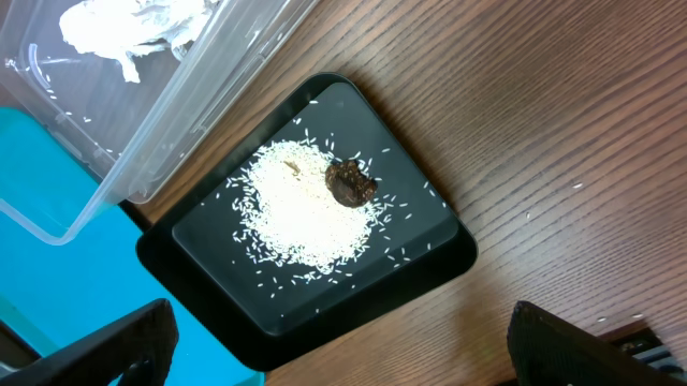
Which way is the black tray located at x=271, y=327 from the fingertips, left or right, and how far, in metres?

left by 0.078 m

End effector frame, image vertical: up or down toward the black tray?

down

